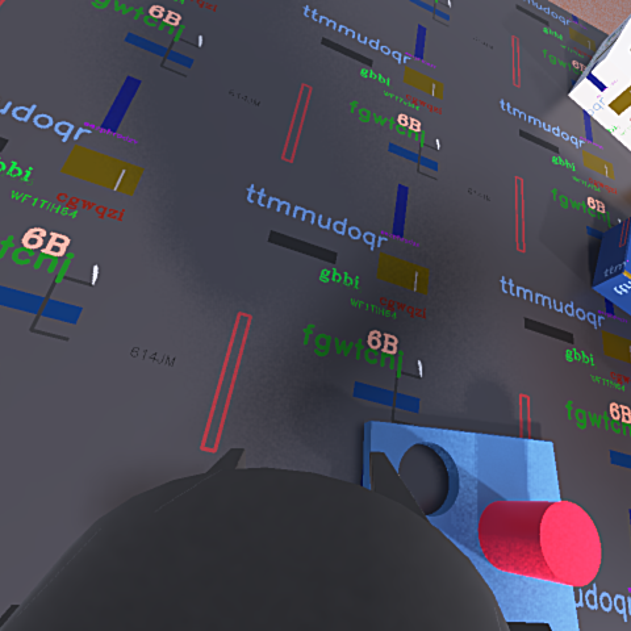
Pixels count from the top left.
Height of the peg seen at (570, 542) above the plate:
0.038 m
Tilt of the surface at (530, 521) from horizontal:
90 deg
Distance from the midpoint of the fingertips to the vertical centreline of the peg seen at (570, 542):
0.117 m
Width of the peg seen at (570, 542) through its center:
0.030 m
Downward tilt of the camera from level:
62 deg
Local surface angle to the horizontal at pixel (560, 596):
0 deg
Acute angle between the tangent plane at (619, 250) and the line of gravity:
1 deg
